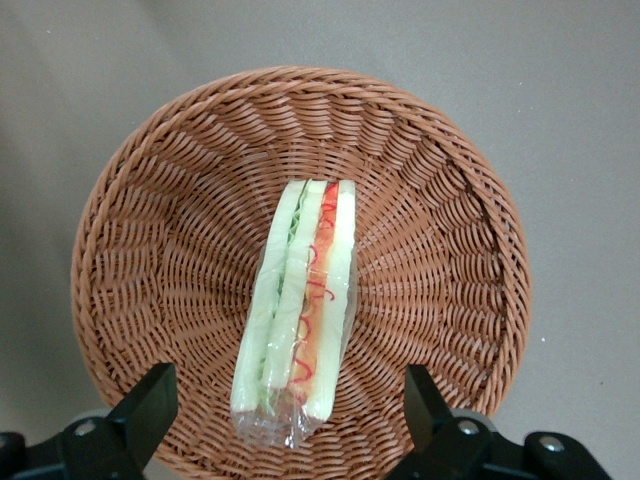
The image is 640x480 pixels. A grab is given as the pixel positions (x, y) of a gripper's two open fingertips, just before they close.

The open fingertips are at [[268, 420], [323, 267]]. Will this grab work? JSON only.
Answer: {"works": false, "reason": "slips"}

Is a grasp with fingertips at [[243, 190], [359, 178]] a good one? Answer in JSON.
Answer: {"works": false, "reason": "slips"}

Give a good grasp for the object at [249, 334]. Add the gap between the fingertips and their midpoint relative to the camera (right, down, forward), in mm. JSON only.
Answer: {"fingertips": [[226, 335], [367, 340]], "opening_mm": 73, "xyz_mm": [-14, 48, 199]}

